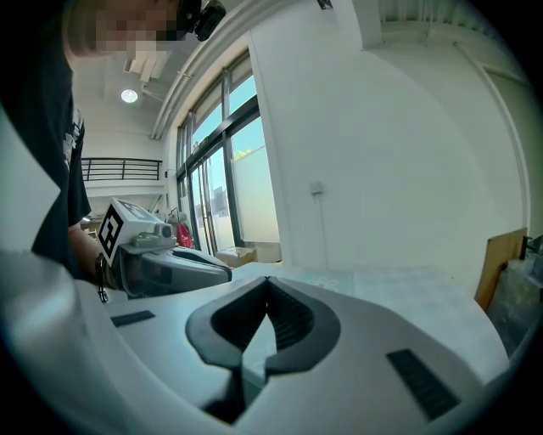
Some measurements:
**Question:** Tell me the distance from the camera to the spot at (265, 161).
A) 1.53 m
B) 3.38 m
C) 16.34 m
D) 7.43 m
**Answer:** A

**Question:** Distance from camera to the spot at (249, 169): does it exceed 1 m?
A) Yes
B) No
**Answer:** A

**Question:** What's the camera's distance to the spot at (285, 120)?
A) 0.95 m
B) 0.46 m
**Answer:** A

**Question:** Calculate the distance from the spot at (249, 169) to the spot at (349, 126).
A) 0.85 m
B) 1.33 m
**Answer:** B

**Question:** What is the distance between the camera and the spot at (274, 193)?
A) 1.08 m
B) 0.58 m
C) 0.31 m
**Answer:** A

